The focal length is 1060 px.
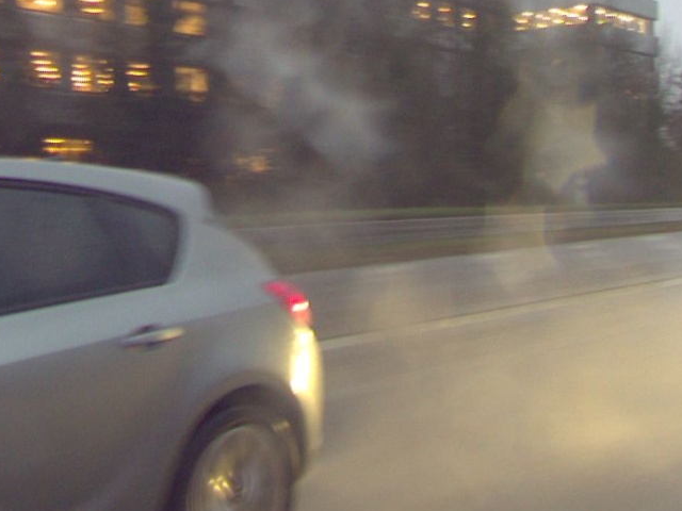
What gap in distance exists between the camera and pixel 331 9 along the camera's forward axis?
36490 mm

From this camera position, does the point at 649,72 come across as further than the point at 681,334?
Yes

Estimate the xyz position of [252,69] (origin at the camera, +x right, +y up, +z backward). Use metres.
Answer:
(-3.05, 6.23, -37.00)

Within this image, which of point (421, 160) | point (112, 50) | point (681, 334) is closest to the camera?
point (681, 334)

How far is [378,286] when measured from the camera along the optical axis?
40.1 ft

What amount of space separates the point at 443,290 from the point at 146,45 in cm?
2289

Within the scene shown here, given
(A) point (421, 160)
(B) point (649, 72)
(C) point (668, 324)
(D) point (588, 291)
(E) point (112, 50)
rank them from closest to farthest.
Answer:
(C) point (668, 324)
(D) point (588, 291)
(E) point (112, 50)
(A) point (421, 160)
(B) point (649, 72)

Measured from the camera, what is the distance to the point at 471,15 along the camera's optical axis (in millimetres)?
48654

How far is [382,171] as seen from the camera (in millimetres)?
39877

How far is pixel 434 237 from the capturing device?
18238mm

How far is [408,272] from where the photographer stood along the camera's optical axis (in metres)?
13.8

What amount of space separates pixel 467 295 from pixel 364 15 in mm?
26535

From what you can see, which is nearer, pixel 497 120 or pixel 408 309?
pixel 408 309

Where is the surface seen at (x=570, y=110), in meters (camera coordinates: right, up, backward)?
(11.25, 7.17, -57.03)

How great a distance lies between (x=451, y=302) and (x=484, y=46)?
136ft

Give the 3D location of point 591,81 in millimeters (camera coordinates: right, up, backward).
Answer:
(12884, 8994, -59840)

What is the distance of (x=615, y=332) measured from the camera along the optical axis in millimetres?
9411

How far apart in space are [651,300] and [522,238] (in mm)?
7689

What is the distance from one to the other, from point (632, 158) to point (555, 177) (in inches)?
155

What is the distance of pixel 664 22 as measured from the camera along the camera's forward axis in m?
61.7

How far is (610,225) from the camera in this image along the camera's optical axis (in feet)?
79.9

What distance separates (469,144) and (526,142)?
499cm

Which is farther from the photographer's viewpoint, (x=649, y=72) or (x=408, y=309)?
(x=649, y=72)
